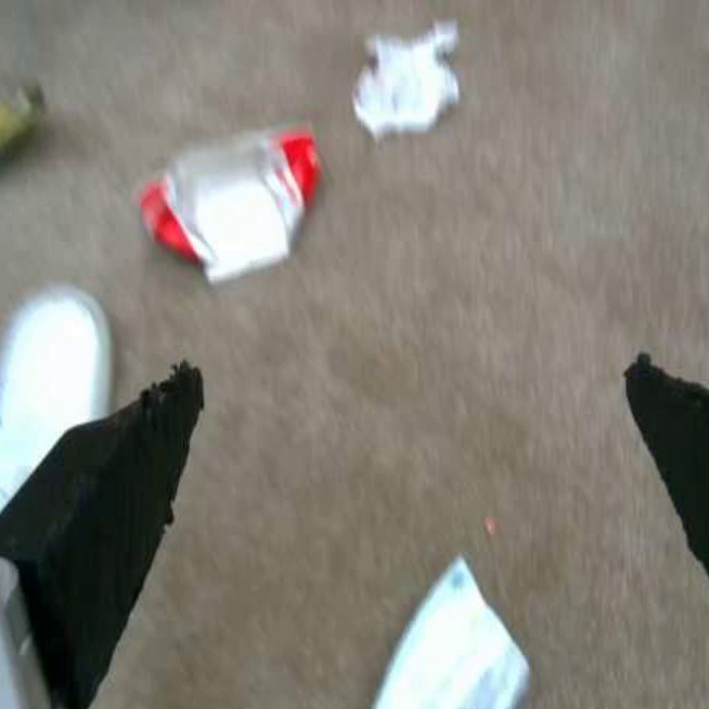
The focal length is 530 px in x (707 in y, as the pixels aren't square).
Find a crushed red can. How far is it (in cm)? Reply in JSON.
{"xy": [228, 203], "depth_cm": 42.0}
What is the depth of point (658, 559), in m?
0.327
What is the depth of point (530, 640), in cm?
30.7
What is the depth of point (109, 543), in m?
0.083
